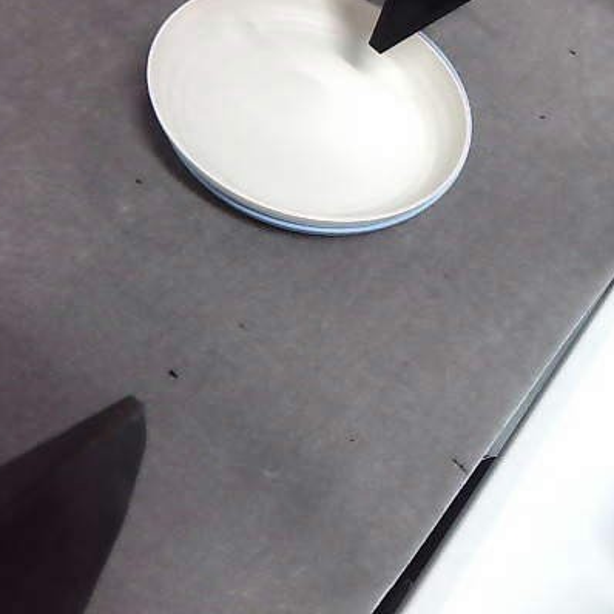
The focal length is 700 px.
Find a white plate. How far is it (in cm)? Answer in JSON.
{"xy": [306, 102], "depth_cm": 46.6}
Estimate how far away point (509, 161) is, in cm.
49.3
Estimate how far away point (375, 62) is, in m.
0.50
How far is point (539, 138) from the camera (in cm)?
51.0
